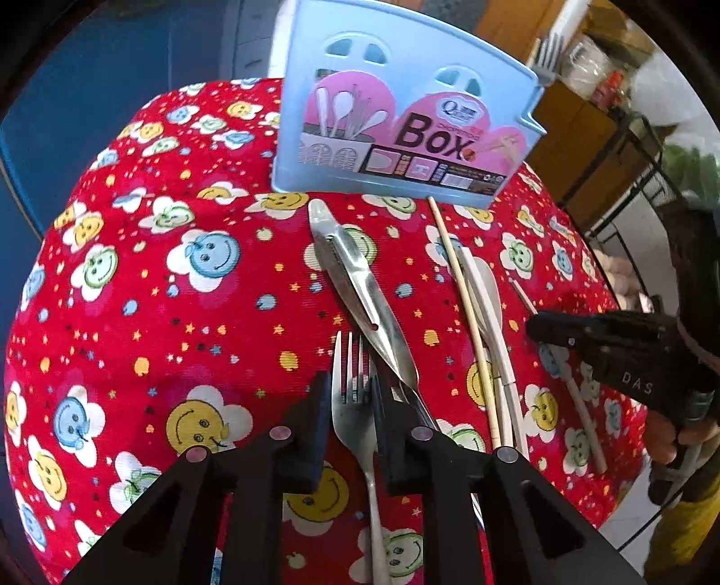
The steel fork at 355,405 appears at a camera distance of 4.7 in.
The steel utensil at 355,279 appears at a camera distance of 5.3 in.
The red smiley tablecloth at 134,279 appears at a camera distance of 4.4 in.
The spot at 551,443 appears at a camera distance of 5.1 in.
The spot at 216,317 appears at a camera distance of 4.8 in.
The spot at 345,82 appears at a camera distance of 4.4 in.
